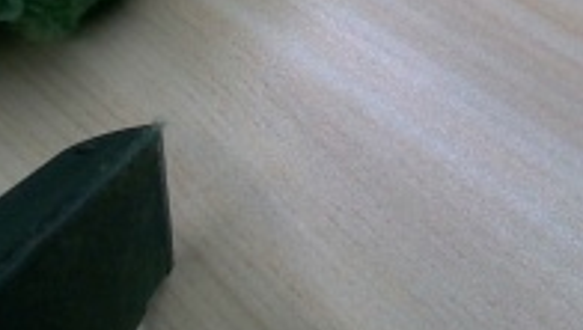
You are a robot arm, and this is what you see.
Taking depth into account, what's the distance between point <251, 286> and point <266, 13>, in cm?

5.0 centimetres

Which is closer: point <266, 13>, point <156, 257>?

point <156, 257>

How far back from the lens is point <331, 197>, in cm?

10.5 centimetres

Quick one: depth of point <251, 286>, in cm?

10.1 centimetres

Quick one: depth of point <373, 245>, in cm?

10.1 centimetres

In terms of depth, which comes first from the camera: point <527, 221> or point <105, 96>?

point <527, 221>

